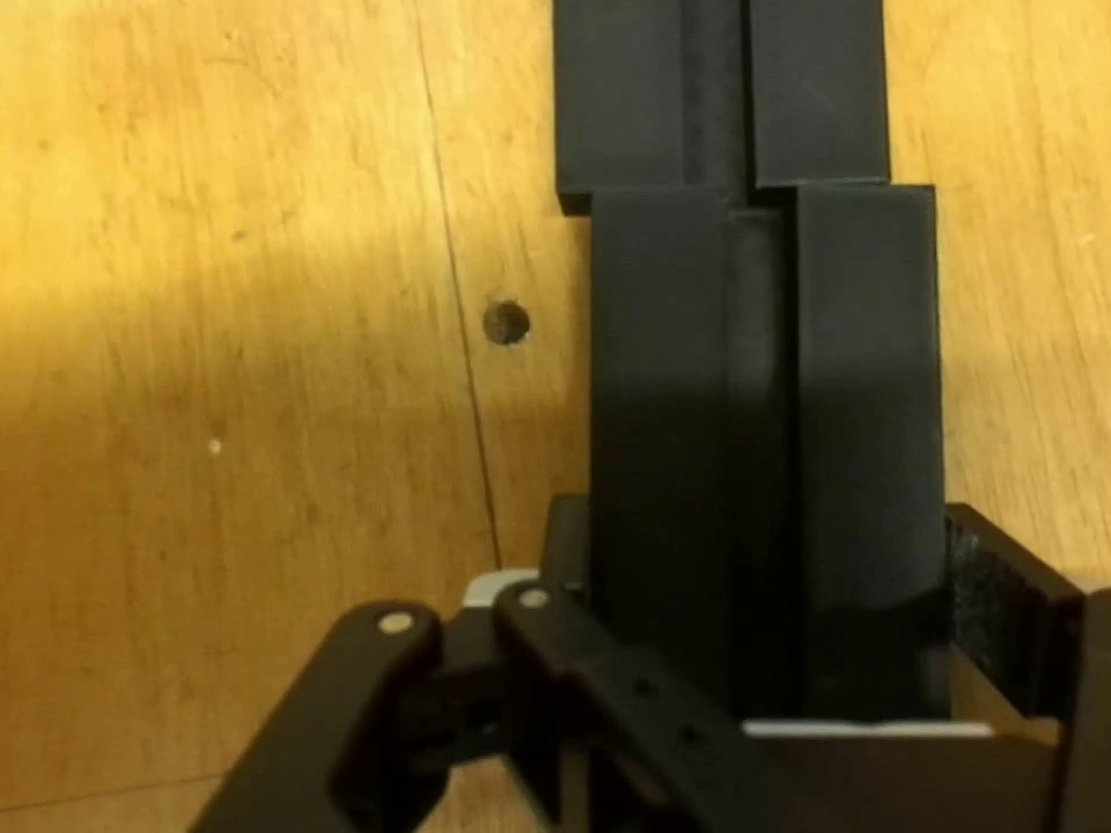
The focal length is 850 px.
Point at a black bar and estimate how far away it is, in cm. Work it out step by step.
Position in the image: (877, 617)
Edges: (800, 454), (941, 450)
Size in the image = √((941 - 800)² + (454 - 450)²) = 141 px
True size ≈ 2.5 cm
Distance = focal length × true size / size in the image = 850 × 2.5 / 141 = 15.1 cm
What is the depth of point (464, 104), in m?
0.180
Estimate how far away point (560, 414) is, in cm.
17.2
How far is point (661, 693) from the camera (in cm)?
9.3
